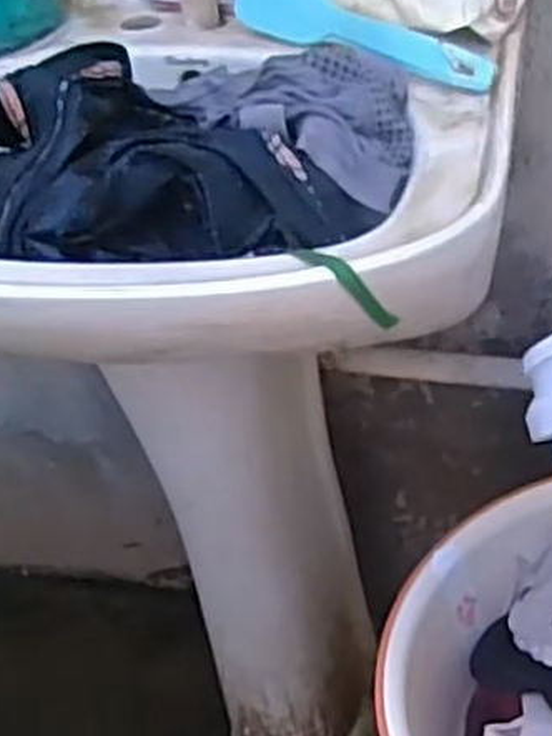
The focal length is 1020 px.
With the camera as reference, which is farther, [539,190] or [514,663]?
[539,190]

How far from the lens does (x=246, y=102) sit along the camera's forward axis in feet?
2.04

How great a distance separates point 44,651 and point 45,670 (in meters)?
0.03

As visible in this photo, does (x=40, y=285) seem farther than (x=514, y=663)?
No

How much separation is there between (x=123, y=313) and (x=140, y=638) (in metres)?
0.88

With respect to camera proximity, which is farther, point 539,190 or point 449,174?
point 539,190

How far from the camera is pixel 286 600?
93.2cm

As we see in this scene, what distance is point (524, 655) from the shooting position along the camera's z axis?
710mm

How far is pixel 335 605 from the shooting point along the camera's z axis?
990 millimetres

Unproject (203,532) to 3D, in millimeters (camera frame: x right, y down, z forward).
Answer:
(-59, 136, 848)

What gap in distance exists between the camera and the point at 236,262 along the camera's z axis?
515mm

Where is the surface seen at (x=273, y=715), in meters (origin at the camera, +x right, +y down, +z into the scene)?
(-0.003, 0.339, 0.980)

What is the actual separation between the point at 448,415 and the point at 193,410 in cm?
34.4

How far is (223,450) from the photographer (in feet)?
2.51

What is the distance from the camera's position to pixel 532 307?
887 mm

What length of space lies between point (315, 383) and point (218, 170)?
35.0cm

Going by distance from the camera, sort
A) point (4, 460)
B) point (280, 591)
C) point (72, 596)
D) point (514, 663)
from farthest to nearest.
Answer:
1. point (72, 596)
2. point (4, 460)
3. point (280, 591)
4. point (514, 663)

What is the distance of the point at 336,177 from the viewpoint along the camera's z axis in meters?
0.61

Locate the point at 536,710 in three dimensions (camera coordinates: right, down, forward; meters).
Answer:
(0.172, 0.227, 0.651)

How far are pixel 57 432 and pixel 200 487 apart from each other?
16.00 inches

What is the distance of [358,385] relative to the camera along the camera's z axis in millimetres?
1007

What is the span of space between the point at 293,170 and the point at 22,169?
150mm

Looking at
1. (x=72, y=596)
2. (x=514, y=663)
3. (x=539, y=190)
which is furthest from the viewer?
(x=72, y=596)
